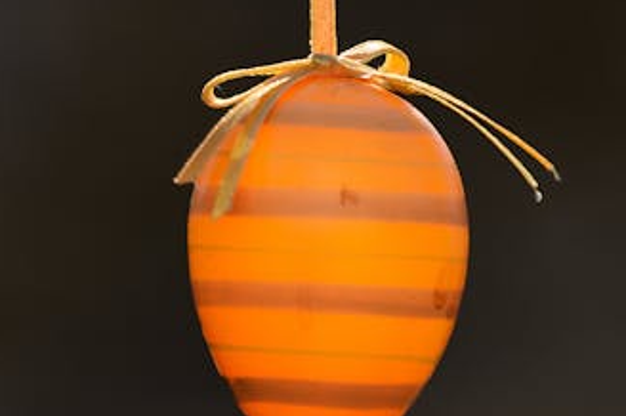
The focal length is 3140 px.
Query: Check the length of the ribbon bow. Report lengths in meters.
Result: ~0.054 metres.
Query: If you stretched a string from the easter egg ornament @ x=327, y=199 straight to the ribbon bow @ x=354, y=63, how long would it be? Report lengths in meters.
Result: ~0.033 metres.
